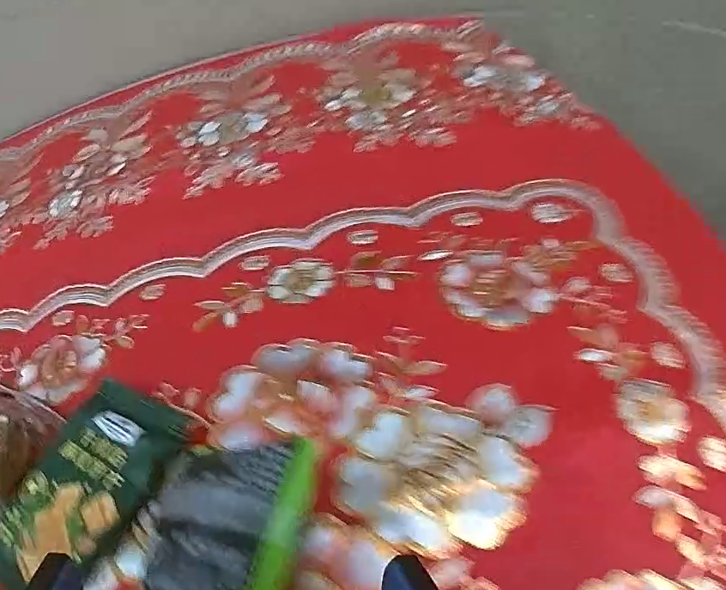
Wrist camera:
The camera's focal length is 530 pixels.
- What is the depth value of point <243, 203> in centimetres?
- 27.9 centimetres
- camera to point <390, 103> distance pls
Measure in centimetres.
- 34.3 centimetres
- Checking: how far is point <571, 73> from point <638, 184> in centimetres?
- 35.4 centimetres
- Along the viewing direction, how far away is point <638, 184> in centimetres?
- 26.6 centimetres
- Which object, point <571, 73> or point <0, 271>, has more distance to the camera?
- Point <571, 73>
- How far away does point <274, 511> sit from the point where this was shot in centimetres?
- 12.7 centimetres
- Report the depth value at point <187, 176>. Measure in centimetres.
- 30.6 centimetres
